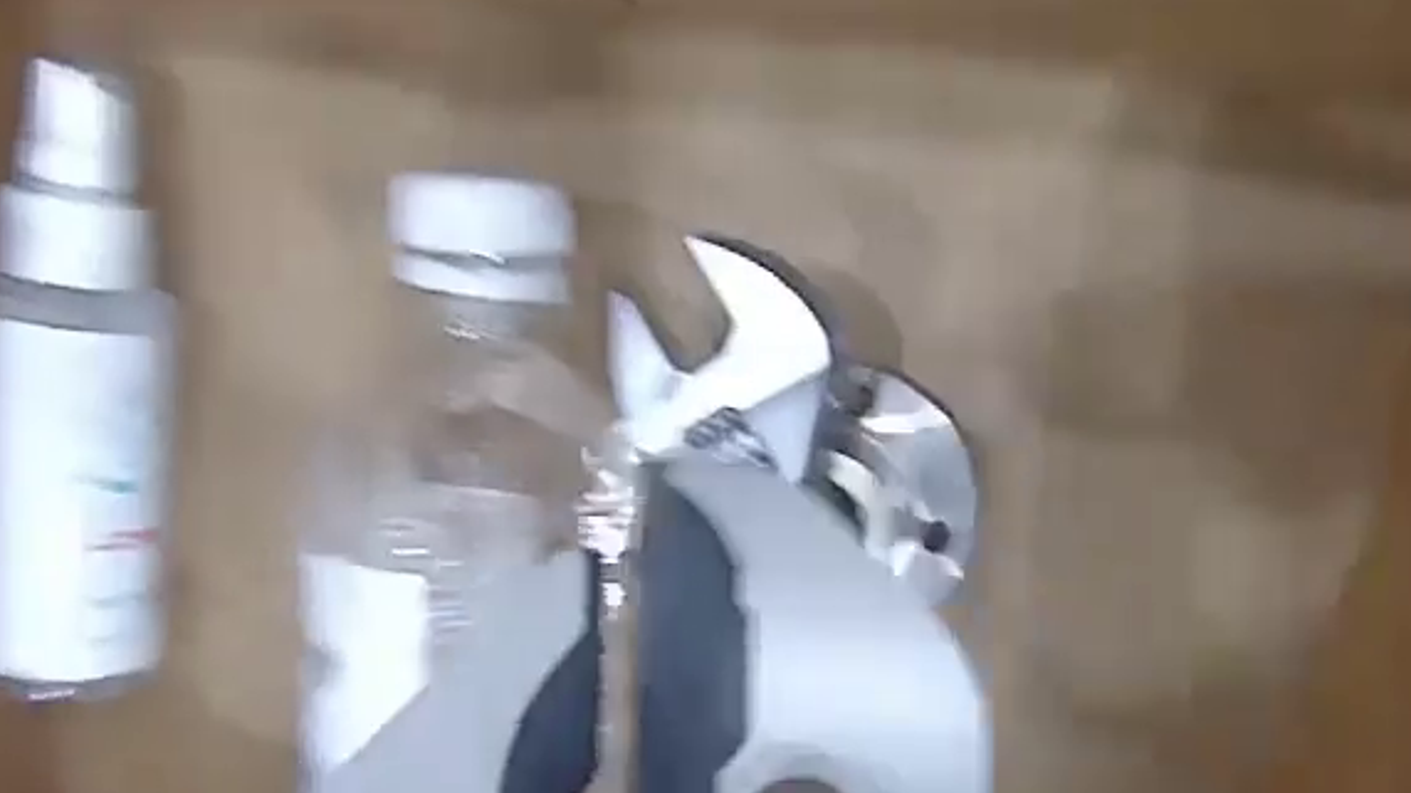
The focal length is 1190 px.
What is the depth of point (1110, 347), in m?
0.205
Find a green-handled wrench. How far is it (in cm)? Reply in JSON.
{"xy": [727, 356], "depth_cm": 21.6}
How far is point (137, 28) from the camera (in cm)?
24.0
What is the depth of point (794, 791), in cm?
8.8
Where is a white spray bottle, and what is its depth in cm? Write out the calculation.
Position in the image: (72, 468)
Edge pixels: (71, 62), (71, 697)
Apparent span = 697 - 62 = 635 px
Physical span: about 13.9 cm
Distance from the camera = focal length * physical span / apparent span = 1190 * 13.9 / 635 = 26.0 cm
